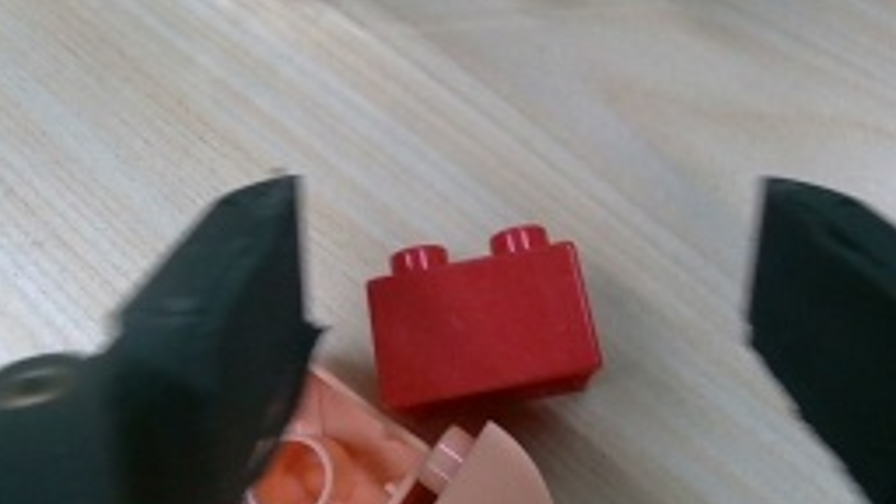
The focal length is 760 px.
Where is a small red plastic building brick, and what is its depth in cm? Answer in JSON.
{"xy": [481, 323], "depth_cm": 10.9}
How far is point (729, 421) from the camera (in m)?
0.13
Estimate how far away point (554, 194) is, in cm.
14.8
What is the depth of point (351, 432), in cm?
11.6
